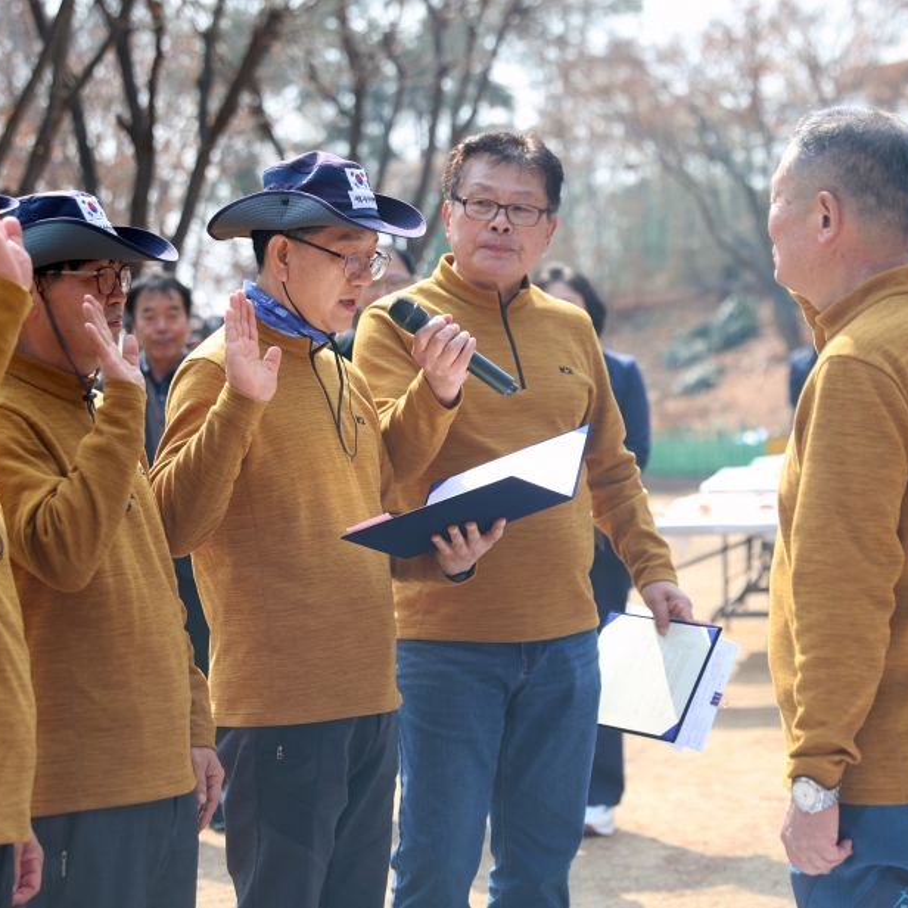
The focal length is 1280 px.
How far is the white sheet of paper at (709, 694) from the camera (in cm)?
311.5
